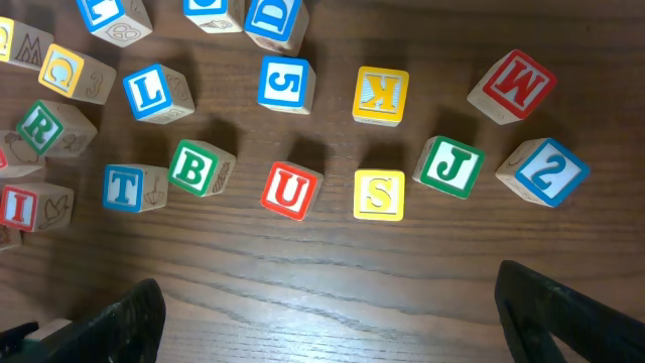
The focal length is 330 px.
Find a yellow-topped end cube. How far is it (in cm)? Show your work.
Pixel: (63, 64)
Edge pixels: (53, 88), (70, 50)
Size in pixels = sqrt((70 - 53)**2 + (88 - 50)**2) = 42 px
Real size ~ 2.9 cm
Depth = focal length * real size / size in pixels = 330 * 2.9 / 42 = 22.8 cm
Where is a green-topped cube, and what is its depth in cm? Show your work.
Pixel: (446, 171)
Edge pixels: (439, 190), (458, 141)
Size in pixels = sqrt((458 - 439)**2 + (190 - 141)**2) = 53 px
Real size ~ 3.0 cm
Depth = focal length * real size / size in pixels = 330 * 3.0 / 53 = 18.7 cm
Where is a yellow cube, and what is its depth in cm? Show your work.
Pixel: (379, 185)
Edge pixels: (378, 220), (380, 170)
Size in pixels = sqrt((380 - 378)**2 + (220 - 170)**2) = 50 px
Real size ~ 3.1 cm
Depth = focal length * real size / size in pixels = 330 * 3.1 / 50 = 20.5 cm
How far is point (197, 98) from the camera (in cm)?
24.4
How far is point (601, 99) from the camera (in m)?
0.204
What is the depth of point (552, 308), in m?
0.072
